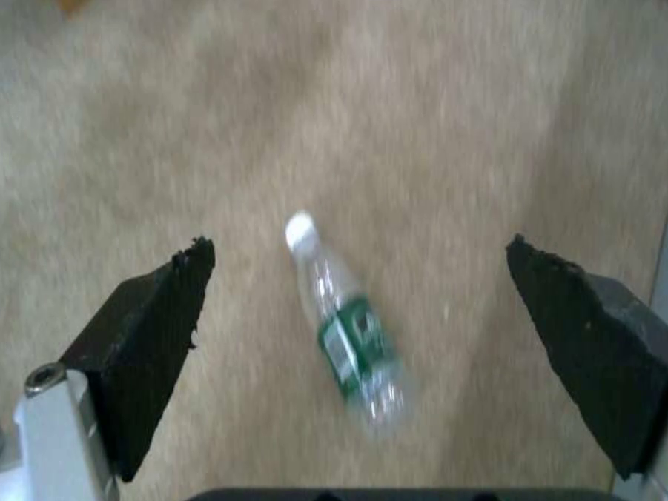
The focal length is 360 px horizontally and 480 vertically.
<question>What is the distance between the camera and the bottle @ [347, 335]? Give it in cm. Roughly is fine. Tell me briefly.</question>
<answer>32cm, roughly.</answer>
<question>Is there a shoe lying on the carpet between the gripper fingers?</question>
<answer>No, there isn't.</answer>
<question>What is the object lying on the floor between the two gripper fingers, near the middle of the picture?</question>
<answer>A plastic bottle</answer>
<question>From where this photo was taken, how far away is point [307, 356]? Give it in cm. Roughly is fine. Tell me briefly.</question>
<answer>It's roughly 37cm from the lens.</answer>
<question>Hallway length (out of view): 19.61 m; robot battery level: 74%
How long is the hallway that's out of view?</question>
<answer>The hallway is 19.61 m long.</answer>
<question>between point [606, 161] and point [187, 485] which is further from camera
Tell me briefly.</question>
<answer>Point [606, 161] is the more distant one.</answer>
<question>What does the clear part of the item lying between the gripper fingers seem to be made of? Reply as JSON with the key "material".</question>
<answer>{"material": "plastic"}</answer>
<question>I'd like the distance from the camera to point [620, 125]. Give it in cm. Roughly is fine. Tell me briefly.</question>
<answer>About 43cm from the camera.</answer>
